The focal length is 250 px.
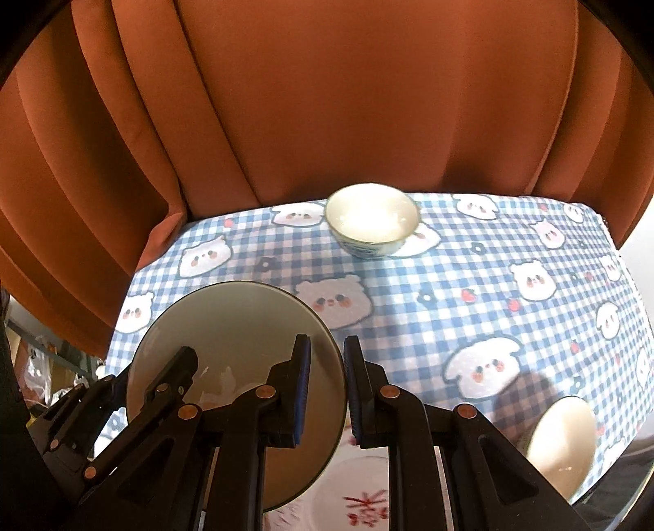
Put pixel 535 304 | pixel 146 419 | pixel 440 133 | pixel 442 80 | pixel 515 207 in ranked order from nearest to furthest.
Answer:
pixel 146 419
pixel 442 80
pixel 535 304
pixel 440 133
pixel 515 207

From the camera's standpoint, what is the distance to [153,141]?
0.261 metres

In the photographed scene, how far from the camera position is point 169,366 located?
0.114m

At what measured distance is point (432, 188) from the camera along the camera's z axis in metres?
0.426

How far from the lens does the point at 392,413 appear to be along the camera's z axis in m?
0.070

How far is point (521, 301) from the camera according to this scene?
288mm

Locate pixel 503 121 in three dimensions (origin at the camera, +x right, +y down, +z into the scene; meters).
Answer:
(0.302, -0.268, 0.282)

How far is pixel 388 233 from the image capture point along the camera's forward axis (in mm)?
354

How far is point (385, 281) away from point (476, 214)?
9.79 inches

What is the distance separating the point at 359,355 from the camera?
0.099 m

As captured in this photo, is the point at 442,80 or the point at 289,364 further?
the point at 442,80

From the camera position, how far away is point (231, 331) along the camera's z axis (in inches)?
5.40

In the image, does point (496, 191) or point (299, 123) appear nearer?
point (299, 123)

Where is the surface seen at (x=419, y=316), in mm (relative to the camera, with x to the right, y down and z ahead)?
(117, 45, 296)

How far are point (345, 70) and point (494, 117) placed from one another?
0.842ft

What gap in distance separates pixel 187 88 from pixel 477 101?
42.0cm

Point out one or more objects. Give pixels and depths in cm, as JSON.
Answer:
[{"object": "bowl", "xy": [372, 224], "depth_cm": 36.1}]

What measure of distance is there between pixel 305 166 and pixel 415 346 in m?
0.316
